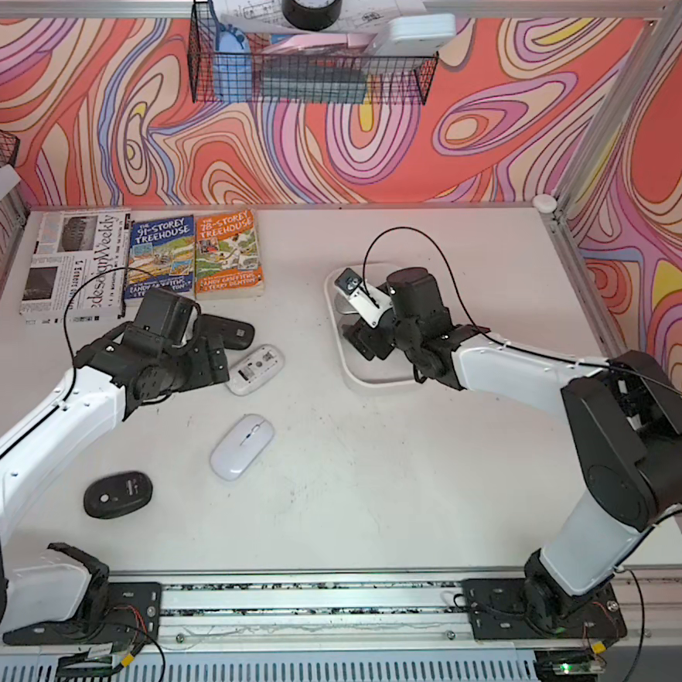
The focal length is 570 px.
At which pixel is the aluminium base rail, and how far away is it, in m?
(223, 634), 0.737 m
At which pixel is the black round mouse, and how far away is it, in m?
(117, 495), 0.822 m
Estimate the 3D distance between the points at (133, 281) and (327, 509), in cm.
52.9
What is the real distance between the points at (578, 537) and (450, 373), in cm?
20.7
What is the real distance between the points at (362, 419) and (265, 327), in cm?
23.3
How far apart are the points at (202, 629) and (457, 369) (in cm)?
47.4
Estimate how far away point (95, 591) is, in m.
0.66
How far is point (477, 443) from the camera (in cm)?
90.3
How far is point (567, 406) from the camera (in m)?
0.50
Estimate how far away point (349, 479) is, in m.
0.87
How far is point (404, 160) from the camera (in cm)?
118.6
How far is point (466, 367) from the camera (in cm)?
66.9
